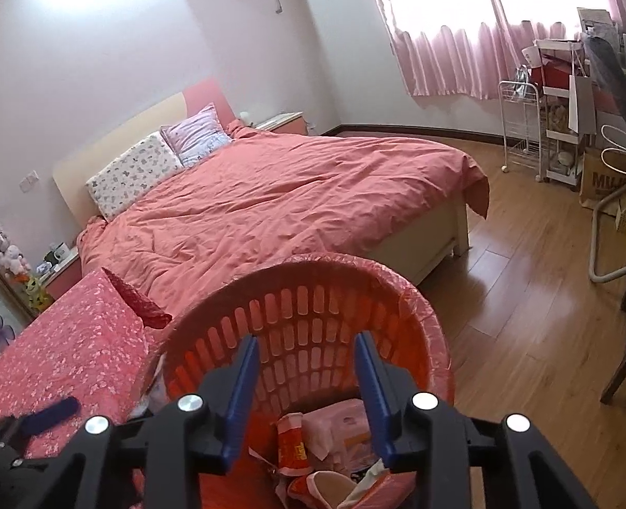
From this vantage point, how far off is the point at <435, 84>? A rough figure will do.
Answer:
201 cm
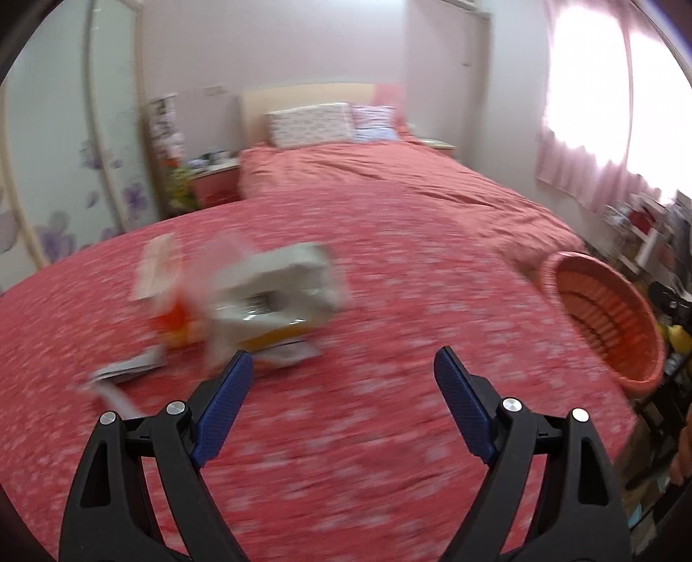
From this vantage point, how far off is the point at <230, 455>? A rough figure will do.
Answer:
14 cm
